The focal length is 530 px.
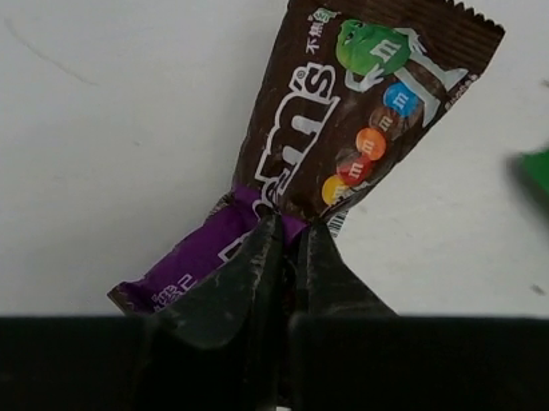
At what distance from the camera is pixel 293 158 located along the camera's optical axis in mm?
137

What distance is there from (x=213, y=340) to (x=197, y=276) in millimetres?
76

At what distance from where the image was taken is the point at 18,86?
0.604 feet

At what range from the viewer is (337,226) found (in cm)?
14.5

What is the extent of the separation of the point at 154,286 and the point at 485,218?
114 millimetres

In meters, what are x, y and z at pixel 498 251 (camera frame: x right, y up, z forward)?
(0.079, -0.016, 0.180)

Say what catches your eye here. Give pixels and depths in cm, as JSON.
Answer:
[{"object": "small brown packet", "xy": [365, 108], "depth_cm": 13.0}]

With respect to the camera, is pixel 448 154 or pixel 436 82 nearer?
pixel 436 82

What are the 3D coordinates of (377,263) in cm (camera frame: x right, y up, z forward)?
(3.5, -2.0, 18.0)

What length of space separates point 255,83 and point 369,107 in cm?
6.5

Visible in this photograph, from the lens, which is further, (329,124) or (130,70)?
(130,70)

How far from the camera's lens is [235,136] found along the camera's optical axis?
7.19 inches

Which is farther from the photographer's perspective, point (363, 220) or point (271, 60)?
point (363, 220)

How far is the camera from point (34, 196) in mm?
182

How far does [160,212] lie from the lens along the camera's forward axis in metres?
0.18

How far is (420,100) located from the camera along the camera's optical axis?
0.418 ft

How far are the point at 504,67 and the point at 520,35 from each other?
0.047 feet

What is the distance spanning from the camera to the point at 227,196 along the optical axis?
0.15 metres
